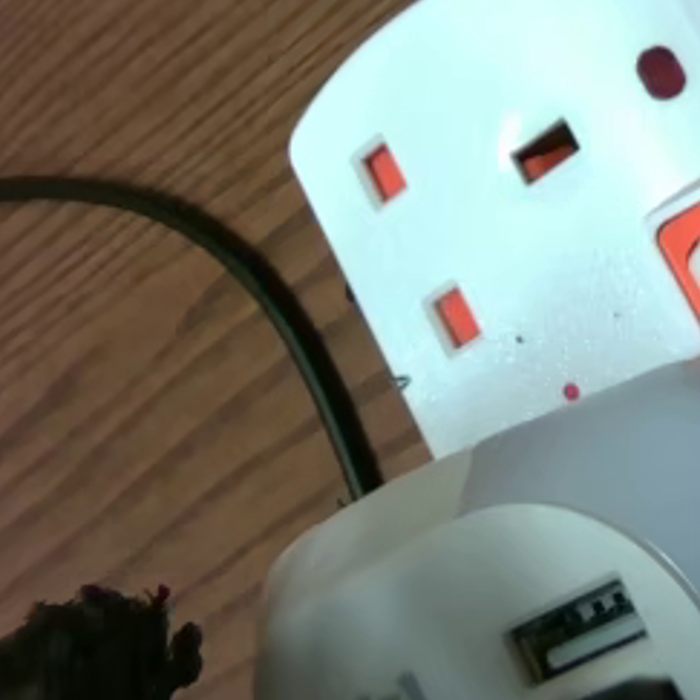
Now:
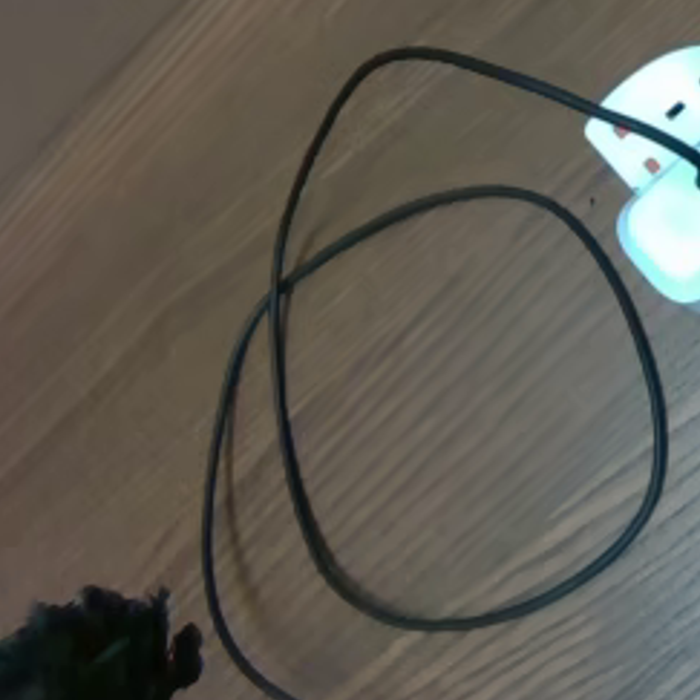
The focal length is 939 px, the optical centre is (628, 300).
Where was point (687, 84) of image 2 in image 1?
[595, 69]
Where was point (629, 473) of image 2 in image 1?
out of view
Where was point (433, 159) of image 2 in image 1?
[35, 74]
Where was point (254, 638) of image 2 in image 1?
out of view
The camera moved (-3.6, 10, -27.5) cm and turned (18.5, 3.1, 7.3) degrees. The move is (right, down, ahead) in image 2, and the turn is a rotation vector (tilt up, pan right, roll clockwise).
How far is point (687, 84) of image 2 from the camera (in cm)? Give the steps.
Same point in image 1: (595, 69)
Lens distortion: small
With the camera's turn undone = (595, 69) rotated by (-18.5, -3.1, -7.3) degrees = (536, 385)
Parallax in y = 385 − 84 = 301 px
Pixels from centre = 385 − 300 = 85 px
Depth = (focal length × move down − pixels from centre × move ahead) ÷ parallax = (939 × 10 − 85 × (-27.5)) ÷ 301 = (9390 − (-2337.5)) ÷ 301 = 11727.5 ÷ 301 = 39.0 cm
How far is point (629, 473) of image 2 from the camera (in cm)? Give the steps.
Same point in image 1: out of view, so can't triangulate
Depth ≈ 39.1 cm
